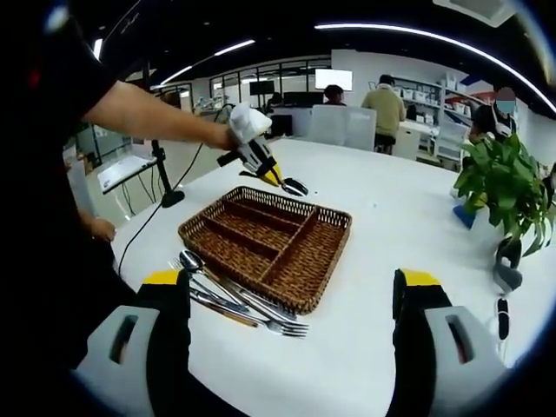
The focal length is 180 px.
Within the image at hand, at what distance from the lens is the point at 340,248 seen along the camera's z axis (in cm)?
34.3

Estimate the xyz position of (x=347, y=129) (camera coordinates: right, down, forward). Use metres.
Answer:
(0.401, -0.431, 1.117)

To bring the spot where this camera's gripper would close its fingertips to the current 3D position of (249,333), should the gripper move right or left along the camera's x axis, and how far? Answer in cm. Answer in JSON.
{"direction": "left", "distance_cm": 7.3}

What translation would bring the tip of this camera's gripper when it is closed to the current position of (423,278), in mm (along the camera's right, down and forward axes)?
(67, -7, -52)

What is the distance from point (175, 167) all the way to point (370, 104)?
135.51 inches

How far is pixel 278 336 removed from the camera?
0.230 meters

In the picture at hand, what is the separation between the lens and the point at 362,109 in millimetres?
1036

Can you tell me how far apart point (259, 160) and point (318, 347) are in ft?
1.280

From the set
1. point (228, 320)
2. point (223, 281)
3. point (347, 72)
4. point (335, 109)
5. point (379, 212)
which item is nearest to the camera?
point (228, 320)

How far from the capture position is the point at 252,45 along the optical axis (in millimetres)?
3706

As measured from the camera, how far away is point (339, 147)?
1.172 meters

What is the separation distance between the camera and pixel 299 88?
469.7 cm

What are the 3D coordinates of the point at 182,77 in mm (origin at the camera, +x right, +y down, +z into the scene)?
(-3594, -4024, 4656)

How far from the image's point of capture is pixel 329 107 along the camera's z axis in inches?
44.34

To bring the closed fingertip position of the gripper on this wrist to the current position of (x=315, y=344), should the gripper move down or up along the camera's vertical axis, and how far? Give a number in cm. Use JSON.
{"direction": "down", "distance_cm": 18.0}

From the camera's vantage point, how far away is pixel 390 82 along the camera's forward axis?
1.814 m

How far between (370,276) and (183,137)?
0.482 metres

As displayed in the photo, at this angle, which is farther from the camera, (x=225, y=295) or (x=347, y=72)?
(x=347, y=72)

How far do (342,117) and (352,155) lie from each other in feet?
0.990

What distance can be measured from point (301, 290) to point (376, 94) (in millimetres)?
2323

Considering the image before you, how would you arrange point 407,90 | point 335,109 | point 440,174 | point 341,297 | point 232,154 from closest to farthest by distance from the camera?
point 341,297 → point 232,154 → point 440,174 → point 335,109 → point 407,90

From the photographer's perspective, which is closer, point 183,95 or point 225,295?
point 225,295

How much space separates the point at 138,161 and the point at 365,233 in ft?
2.875

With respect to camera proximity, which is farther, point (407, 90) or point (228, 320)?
point (407, 90)

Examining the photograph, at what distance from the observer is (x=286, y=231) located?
43.8 centimetres

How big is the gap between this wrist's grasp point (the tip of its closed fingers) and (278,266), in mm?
224

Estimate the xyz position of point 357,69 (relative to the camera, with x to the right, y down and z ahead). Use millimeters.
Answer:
(1831, -3263, 3730)
